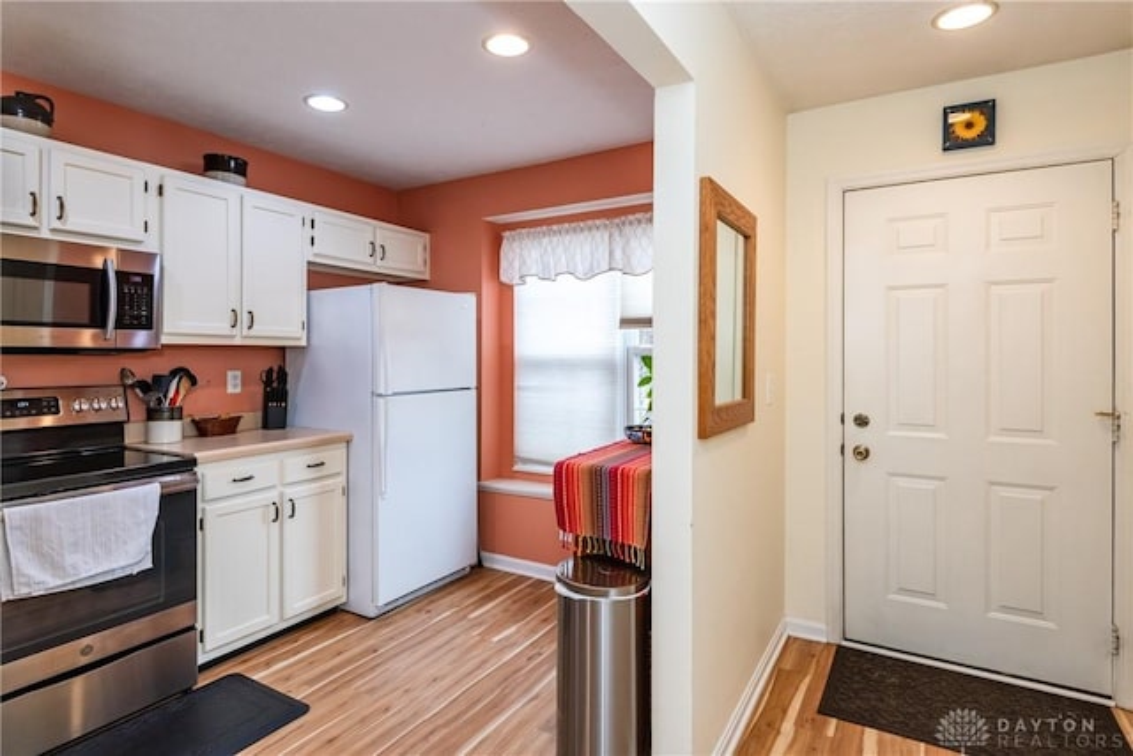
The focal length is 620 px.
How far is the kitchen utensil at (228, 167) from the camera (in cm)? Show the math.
Edge pixels: (202, 161), (247, 173)
Real span ~ 21.9 cm
Span in pixels = sqrt((247 - 202)**2 + (173 - 161)**2) = 47 px
Distance = focal length * real span / span in pixels = 620 * 21.9 / 47 = 288.9 cm
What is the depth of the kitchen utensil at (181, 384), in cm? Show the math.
Edge pixels: (181, 367), (181, 406)
Real span ~ 18.2 cm
Span in pixels = 406 - 367 = 39 px
Distance = focal length * real span / span in pixels = 620 * 18.2 / 39 = 289.3 cm
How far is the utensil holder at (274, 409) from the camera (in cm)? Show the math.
Edge pixels: (273, 389), (273, 429)
Real span ~ 21.6 cm
Span in pixels = 429 - 389 = 40 px
Distance = focal length * real span / span in pixels = 620 * 21.6 / 40 = 334.8 cm
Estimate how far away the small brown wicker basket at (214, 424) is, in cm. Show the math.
Edge pixels: (191, 422), (242, 418)
Real span ~ 25.2 cm
Span in pixels = sqrt((242 - 191)**2 + (422 - 418)**2) = 51 px
Distance = focal length * real span / span in pixels = 620 * 25.2 / 51 = 306.4 cm
